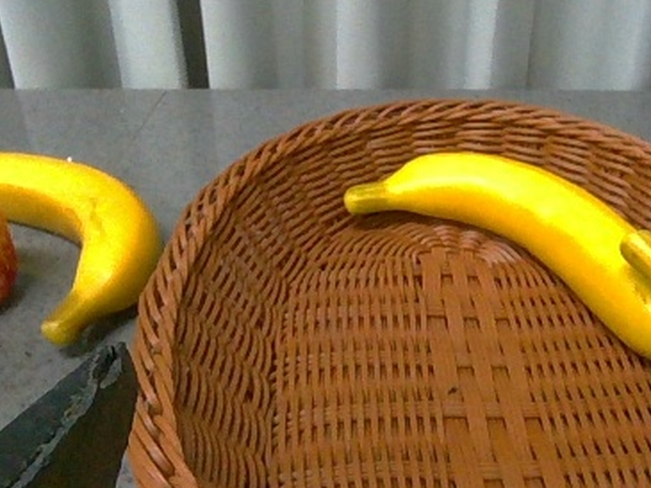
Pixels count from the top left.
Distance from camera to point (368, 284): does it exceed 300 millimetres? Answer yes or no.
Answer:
yes
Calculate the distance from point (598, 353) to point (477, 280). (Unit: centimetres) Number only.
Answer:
7.1
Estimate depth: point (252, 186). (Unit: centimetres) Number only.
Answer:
35.1
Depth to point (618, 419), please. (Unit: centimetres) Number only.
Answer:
28.4
